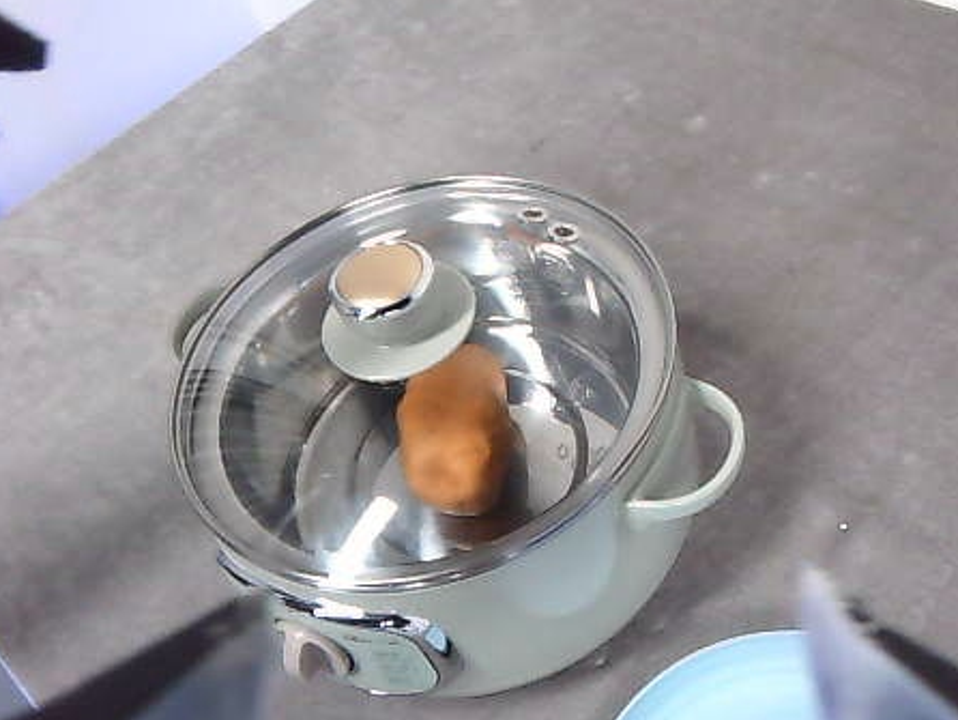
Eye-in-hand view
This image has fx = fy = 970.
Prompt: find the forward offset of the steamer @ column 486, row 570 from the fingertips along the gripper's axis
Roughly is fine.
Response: 23 centimeters.

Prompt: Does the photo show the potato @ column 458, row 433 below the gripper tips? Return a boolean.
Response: False.

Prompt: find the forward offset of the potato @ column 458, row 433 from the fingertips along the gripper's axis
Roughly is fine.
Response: 32 centimeters.

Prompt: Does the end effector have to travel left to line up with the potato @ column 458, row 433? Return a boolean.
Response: True

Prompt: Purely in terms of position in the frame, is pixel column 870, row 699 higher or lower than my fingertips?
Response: Pixel column 870, row 699 is lower in the frame.

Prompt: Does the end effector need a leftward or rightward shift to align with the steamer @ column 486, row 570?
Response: Going by the photo, left.

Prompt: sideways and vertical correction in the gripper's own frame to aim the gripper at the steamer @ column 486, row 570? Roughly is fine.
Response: You'd move 2 centimeters to the left and 12 centimeters down.

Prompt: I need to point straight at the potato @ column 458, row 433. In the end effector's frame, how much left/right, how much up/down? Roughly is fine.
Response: To center the potato @ column 458, row 433 on the tool axis, the gripper moves 4 centimeters to the left and 10 centimeters down.

